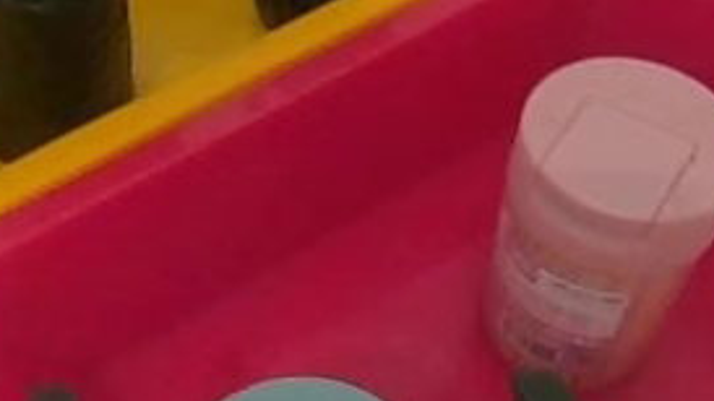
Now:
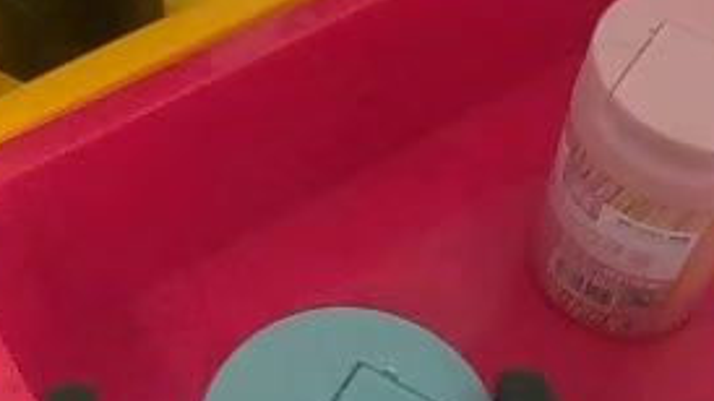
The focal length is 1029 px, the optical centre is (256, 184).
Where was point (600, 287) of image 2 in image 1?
[545, 346]
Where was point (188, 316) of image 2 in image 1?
[158, 383]
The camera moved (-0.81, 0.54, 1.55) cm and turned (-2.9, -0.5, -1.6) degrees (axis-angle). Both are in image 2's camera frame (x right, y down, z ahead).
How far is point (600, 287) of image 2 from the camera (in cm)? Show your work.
In image 1: (545, 346)
Lens distortion: small
Without the rotation = (545, 346) rotated by (2.9, 0.5, 1.6) degrees = (549, 301)
Shift in x = 549 − 600 = -51 px
Pixels from centre = 549 − 256 = 293 px
Depth = (focal length × move right − pixels from centre × move ahead) / shift = (1029 × (-0.81) − 293 × 1.55) / (-51) = (-833.49 − 454.15) / (-51) = -1287.64 / (-51) = 25.2 cm
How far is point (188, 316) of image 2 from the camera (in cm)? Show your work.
In image 1: (158, 383)
Lens distortion: small
Without the rotation = (158, 383) rotated by (2.9, 0.5, 1.6) degrees = (163, 327)
Shift in x = 163 − 188 = -25 px
Pixels from centre = 163 − 256 = -93 px
Depth = (focal length × move right − pixels from centre × move ahead) / shift = (1029 × (-0.81) − (-93) × 1.55) / (-25) = (-833.49 − (-144.15)) / (-25) = -689.34 / (-25) = 27.6 cm
